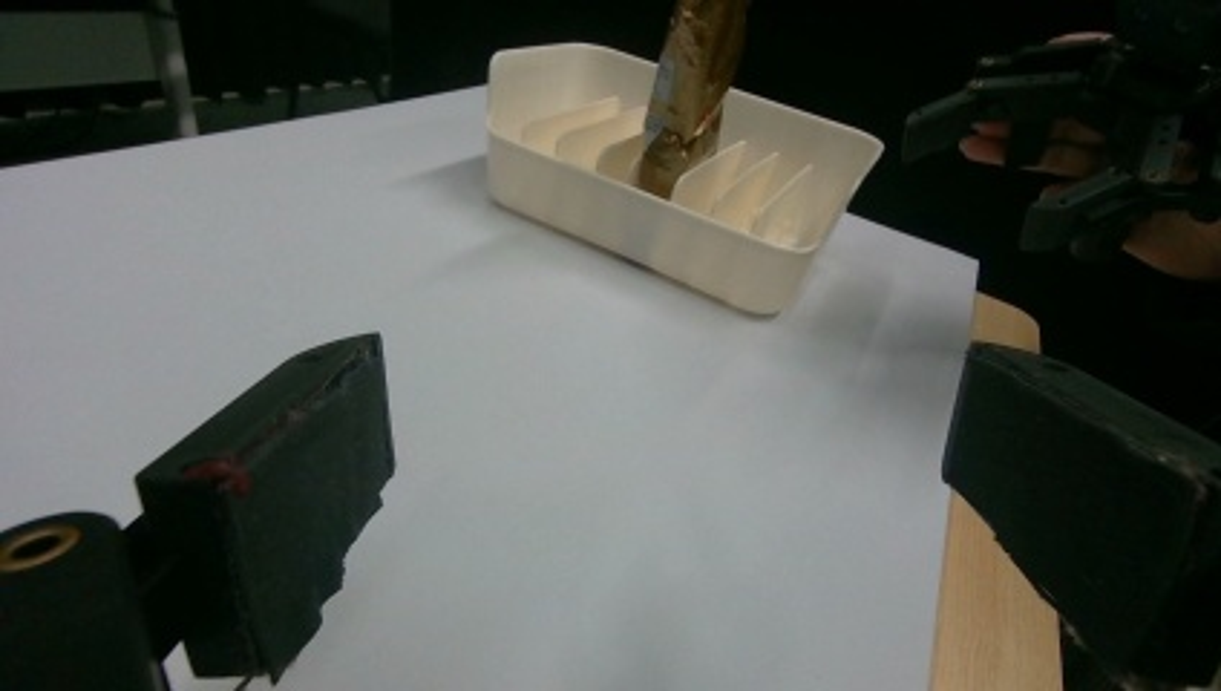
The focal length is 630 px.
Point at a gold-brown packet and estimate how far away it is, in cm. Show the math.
Position in the image: (686, 87)
Edges: (655, 86), (722, 104)
Size in pixels = √((722 − 655)² + (104 − 86)²) = 69 px
Physical size ≈ 4.1 cm
Depth = focal length × physical size / size in pixels = 630 × 4.1 / 69 = 37.4 cm
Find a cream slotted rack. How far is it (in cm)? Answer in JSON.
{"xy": [750, 266], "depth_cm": 34.9}
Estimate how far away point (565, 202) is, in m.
0.388
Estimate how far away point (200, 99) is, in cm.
207.2
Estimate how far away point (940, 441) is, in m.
0.311
